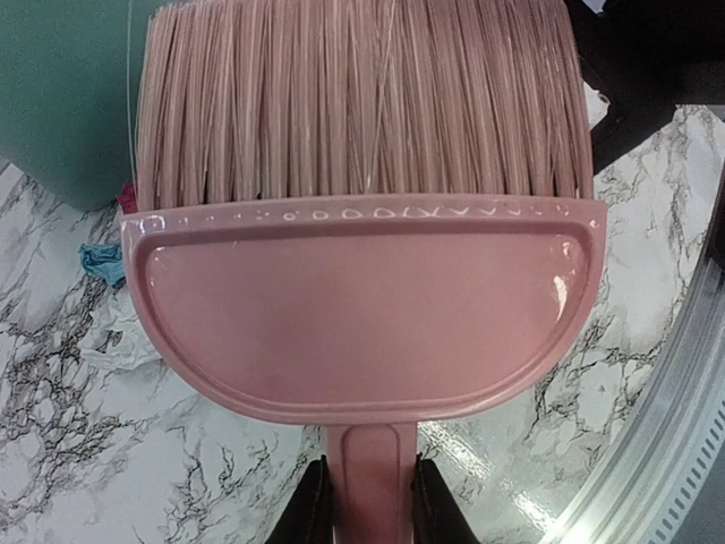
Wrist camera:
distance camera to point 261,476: 9.3 inches
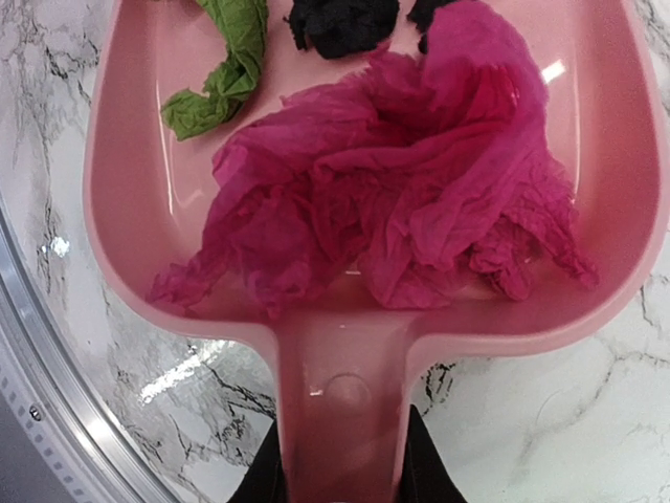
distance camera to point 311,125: 2.8 inches
